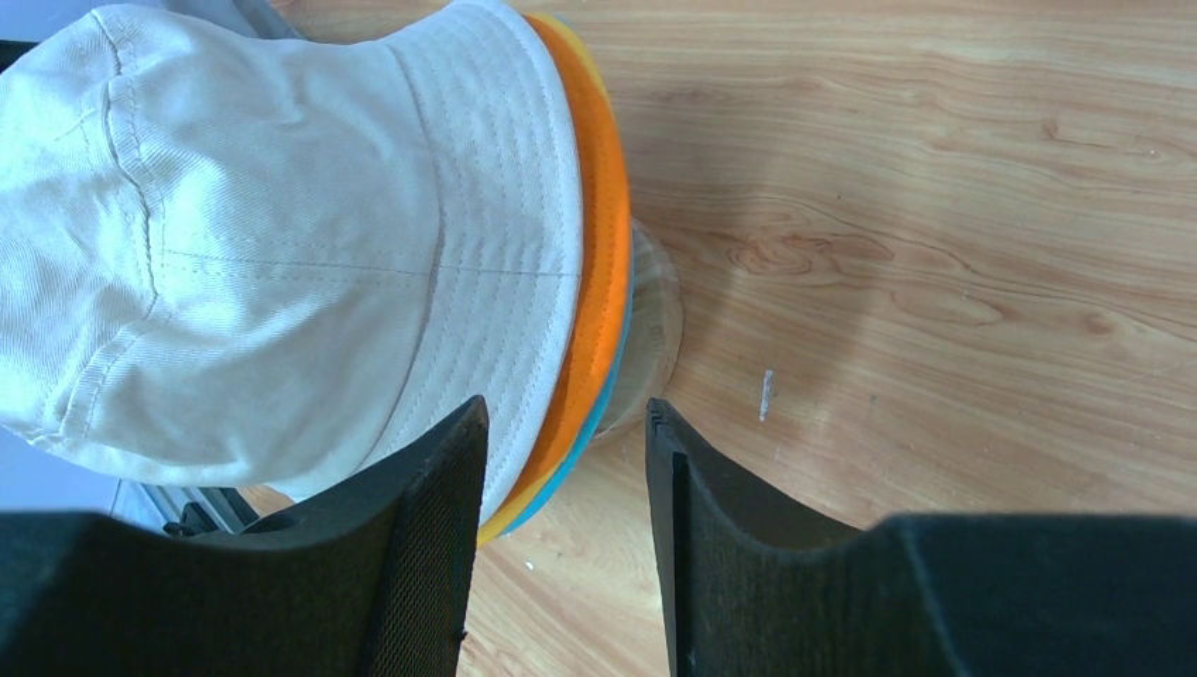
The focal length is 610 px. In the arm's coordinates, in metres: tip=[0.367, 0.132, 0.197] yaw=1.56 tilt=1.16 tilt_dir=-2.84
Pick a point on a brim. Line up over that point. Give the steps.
Brim: at (472, 55)
Going straight down, the gripper lands at: (792, 435)
Gap right in the image ≈ -0.050 m
Gap up in the image ≈ 0.125 m
Image right, in the arm's axes = (cos(yaw), sin(yaw)) = (cos(1.56), sin(1.56)) = (0.011, 1.000)
Image up, in the arm's axes = (-sin(yaw), cos(yaw)) = (-1.000, 0.011)
Move = gap right × image right + gap up × image up = -0.050 × (0.011, 1.000) + 0.125 × (-1.000, 0.011) = (-0.126, -0.049) m
New position = tip + move = (0.367, 0.132) + (-0.126, -0.049) = (0.241, 0.083) m
Distance to move = √((-0.126)² + (-0.049)²) = 0.135 m
Lined up already (within 0.02 m)? 0.135 ≥ 0.02, so no
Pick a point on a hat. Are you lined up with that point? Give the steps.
Hat: at (292, 203)
Going straight down, the gripper lands at: (792, 435)
Gap right in the image ≈ -0.066 m
Gap up in the image ≈ 0.057 m
Image right, in the arm's axes = (cos(yaw), sin(yaw)) = (cos(1.56), sin(1.56)) = (0.011, 1.000)
Image up, in the arm's axes = (-sin(yaw), cos(yaw)) = (-1.000, 0.011)
Move = gap right × image right + gap up × image up = -0.066 × (0.011, 1.000) + 0.057 × (-1.000, 0.011) = (-0.058, -0.065) m
New position = tip + move = (0.367, 0.132) + (-0.058, -0.065) = (0.309, 0.067) m
Distance to move = √((-0.058)² + (-0.065)²) = 0.087 m
Lined up (within 0.02 m)? 0.087 ≥ 0.02, so no
